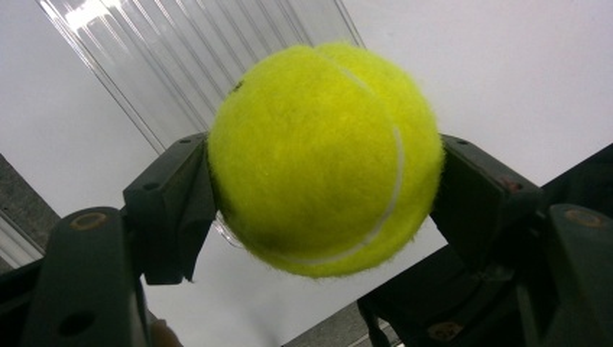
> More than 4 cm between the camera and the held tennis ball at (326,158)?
Yes
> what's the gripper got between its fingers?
a tennis ball
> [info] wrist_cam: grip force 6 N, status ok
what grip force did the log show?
6 N
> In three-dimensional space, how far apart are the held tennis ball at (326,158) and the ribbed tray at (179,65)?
16.8 cm
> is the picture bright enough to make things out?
yes, it's well lit
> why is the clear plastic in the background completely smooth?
it isn't, it has ridges
